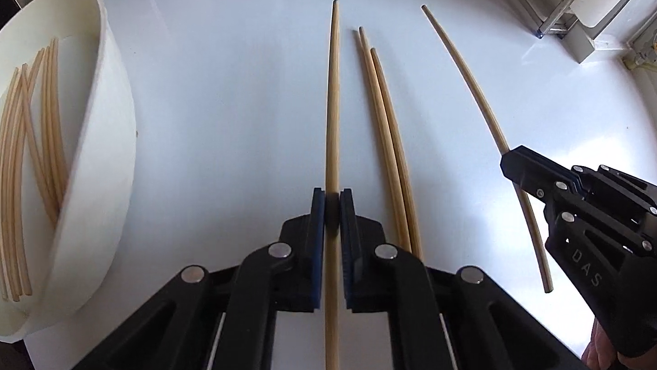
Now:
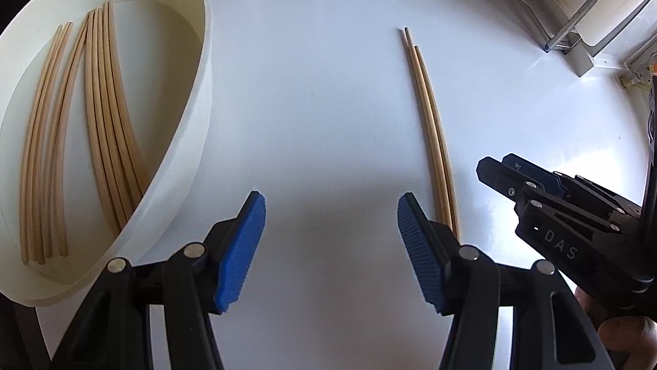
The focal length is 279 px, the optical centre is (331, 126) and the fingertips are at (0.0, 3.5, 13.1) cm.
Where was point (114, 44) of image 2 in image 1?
[57, 80]
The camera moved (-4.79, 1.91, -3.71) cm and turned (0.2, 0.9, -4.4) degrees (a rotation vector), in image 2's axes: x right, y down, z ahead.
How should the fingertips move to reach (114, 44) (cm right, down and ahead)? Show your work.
Match in image 1: (57, 80)
Lens distortion: too large to triangulate
Depth by eye ≈ 18.2 cm
Right of the camera ≈ -19.1 cm
Down from the camera ≈ -7.2 cm
Offset = (right, down, depth) - fingertips = (-19.1, -7.2, 18.2) - (0.0, 3.5, 13.1) = (-19.1, -10.7, 5.1) cm
Would the fingertips close on that exact spot? no
